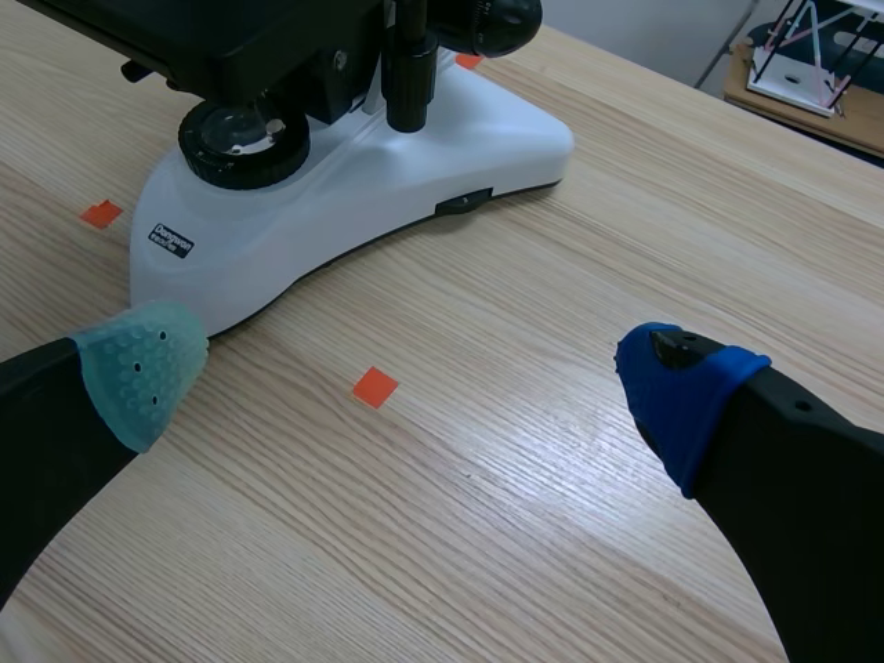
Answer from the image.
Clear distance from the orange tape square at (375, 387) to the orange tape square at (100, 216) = 20cm
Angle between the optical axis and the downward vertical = 30 deg
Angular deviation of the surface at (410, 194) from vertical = 6 deg
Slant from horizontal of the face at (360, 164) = 35 deg
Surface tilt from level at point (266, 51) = 90 deg
